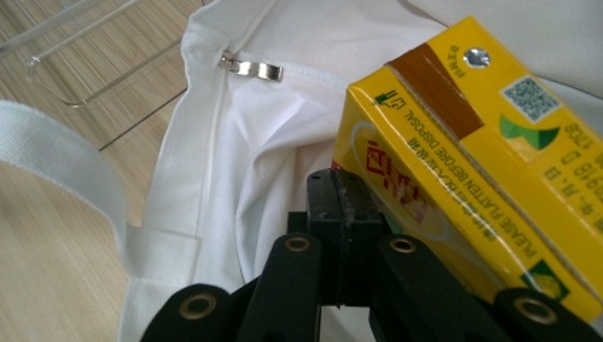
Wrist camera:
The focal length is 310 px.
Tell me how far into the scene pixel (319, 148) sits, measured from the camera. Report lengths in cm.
around 17.1cm
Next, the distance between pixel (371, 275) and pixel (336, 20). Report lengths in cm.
around 15.4cm
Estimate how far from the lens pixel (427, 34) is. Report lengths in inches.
around 6.3in
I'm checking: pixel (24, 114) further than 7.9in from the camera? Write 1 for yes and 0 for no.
0
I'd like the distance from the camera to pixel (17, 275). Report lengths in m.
around 0.161m
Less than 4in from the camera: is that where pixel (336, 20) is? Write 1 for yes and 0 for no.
0
